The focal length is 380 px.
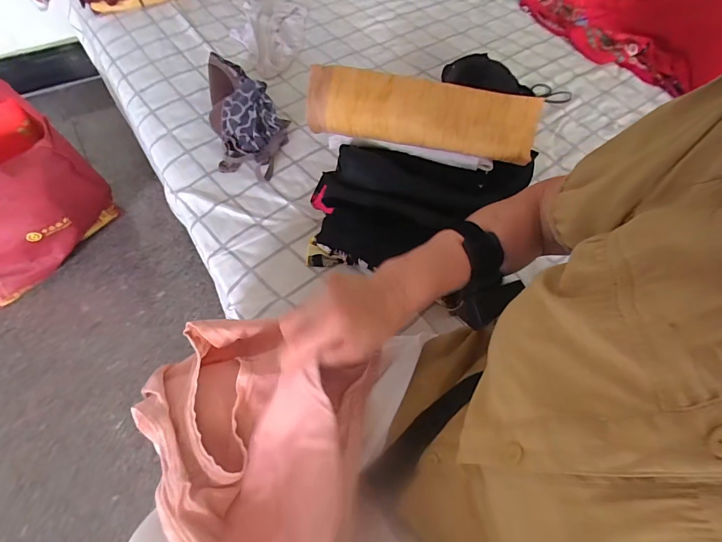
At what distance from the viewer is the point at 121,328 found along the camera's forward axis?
0.923 m

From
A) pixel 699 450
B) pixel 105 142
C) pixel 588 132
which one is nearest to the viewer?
pixel 699 450

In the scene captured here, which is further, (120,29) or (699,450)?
(120,29)

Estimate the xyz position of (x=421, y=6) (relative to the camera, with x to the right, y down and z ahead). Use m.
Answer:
(0.160, -0.692, 1.002)

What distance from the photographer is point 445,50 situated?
0.905 metres

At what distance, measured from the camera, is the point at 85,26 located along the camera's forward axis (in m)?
0.955

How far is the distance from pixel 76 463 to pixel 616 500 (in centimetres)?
96.1

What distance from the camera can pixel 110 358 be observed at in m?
0.879

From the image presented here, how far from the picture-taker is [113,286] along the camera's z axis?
3.229 feet

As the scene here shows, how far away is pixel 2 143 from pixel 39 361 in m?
0.545

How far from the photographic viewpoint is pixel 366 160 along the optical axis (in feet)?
1.689

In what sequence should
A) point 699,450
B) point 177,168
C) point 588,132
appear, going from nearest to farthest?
1. point 699,450
2. point 177,168
3. point 588,132

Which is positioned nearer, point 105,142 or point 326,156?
point 326,156

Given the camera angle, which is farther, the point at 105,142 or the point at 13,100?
the point at 105,142

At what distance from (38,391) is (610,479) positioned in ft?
3.501

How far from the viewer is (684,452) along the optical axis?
0.480ft

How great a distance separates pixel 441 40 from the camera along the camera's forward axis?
92.6 cm

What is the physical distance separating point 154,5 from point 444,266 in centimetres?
106.3

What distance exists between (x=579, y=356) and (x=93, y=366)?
39.15 inches

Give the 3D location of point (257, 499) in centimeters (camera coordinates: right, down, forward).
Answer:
(-9.2, 20.2, 33.7)

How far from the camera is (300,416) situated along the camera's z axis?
1.047 feet

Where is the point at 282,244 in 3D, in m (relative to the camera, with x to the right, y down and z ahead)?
(-0.121, -0.041, 0.588)

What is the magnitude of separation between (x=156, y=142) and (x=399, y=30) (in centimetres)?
62.7
